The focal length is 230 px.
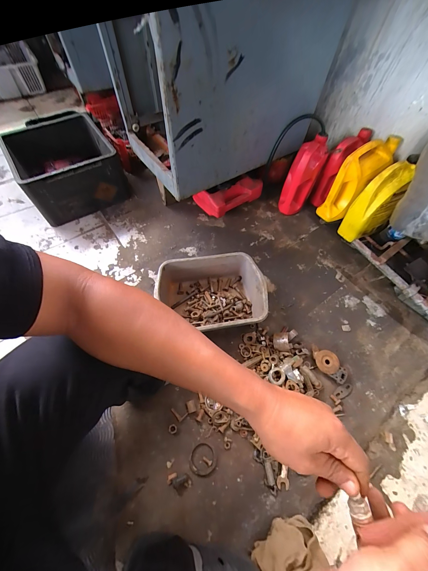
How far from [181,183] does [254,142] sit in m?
0.274

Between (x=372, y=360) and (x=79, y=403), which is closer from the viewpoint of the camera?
(x=79, y=403)

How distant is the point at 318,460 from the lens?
21.8cm

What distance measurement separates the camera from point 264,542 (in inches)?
19.96

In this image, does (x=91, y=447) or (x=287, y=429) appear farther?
(x=91, y=447)

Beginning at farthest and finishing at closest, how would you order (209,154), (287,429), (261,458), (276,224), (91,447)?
(276,224), (209,154), (261,458), (91,447), (287,429)

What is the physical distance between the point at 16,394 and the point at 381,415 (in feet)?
2.763

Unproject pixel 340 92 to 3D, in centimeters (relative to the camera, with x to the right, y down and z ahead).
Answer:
(44.0, -66.8, 79.6)

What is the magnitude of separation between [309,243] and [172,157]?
0.623 m

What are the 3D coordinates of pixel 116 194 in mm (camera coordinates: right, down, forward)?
(-388, -362, 918)

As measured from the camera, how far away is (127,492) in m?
0.551

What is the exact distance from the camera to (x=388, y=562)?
0.586 ft

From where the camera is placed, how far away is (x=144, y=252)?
91.1 centimetres

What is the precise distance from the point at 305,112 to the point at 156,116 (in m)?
0.523

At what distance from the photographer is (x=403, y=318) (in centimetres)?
79.4

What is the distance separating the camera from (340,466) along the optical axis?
22.1 cm

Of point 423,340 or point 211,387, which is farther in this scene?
point 423,340

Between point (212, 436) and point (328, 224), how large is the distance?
911 millimetres

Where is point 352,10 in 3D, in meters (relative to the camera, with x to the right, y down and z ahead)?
(0.368, -0.729, 0.608)

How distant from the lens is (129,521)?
52.7 cm

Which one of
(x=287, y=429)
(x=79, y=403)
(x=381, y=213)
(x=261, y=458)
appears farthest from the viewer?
(x=381, y=213)

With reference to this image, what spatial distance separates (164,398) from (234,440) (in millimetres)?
222

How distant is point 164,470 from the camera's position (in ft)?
1.893
